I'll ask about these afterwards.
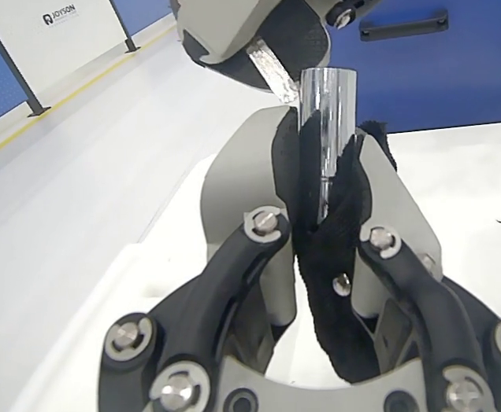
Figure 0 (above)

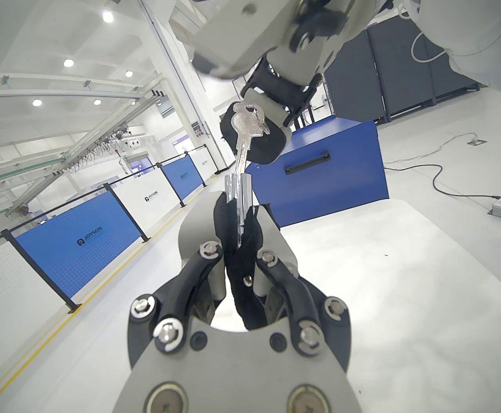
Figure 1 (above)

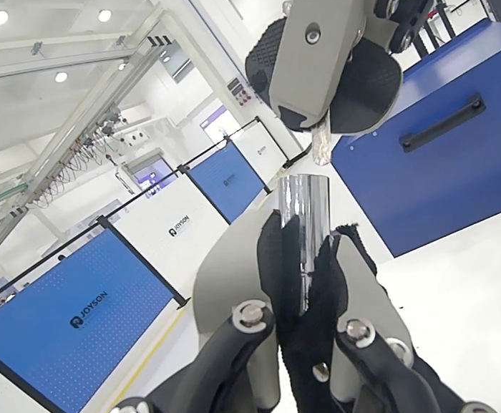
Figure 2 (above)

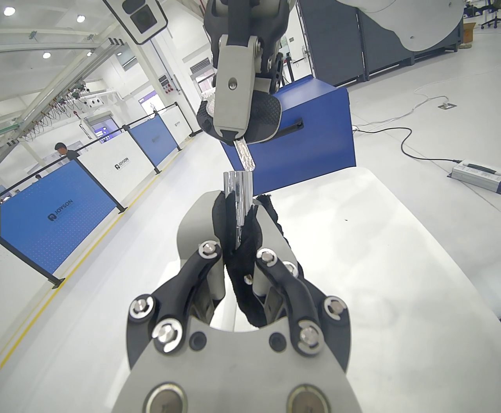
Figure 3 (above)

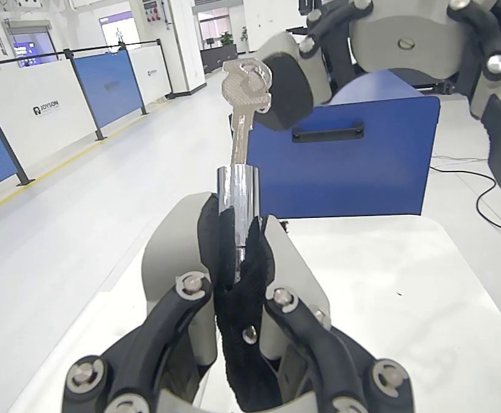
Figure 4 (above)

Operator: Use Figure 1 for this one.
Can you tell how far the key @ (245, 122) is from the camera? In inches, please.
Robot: 4.9 in
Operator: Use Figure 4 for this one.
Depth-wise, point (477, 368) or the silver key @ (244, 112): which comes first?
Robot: the silver key @ (244, 112)
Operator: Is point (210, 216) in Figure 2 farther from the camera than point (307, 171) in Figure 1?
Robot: yes
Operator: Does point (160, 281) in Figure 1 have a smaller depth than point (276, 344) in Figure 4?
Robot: no
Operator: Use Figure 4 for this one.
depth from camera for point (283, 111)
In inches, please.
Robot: 7.7 in
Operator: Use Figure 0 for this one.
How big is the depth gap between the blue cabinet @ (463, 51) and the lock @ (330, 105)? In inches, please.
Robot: 16.1 in
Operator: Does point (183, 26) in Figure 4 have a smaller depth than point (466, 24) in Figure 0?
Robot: no
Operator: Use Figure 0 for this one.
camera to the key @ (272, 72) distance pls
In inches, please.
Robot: 5.1 in
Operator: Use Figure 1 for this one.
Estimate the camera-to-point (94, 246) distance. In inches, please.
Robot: 104.1 in
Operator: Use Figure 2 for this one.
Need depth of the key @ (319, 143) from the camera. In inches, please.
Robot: 5.3 in
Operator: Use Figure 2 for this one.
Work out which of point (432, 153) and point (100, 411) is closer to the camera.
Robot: point (432, 153)
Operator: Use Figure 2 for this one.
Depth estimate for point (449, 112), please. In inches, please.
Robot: 20.7 in
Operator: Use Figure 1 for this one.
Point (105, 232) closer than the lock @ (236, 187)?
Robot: no
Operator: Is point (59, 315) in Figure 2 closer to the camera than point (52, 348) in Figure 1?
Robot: no
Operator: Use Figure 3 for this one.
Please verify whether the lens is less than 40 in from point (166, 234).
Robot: no
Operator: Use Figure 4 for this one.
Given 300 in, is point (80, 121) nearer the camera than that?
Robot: yes
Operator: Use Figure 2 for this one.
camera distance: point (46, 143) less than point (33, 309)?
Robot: no
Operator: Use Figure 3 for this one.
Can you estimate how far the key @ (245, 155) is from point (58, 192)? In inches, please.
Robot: 134.0 in
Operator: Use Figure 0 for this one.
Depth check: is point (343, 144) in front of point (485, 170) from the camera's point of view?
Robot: yes
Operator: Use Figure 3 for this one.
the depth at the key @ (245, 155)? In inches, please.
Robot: 5.3 in
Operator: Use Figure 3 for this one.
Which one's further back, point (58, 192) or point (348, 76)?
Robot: point (348, 76)
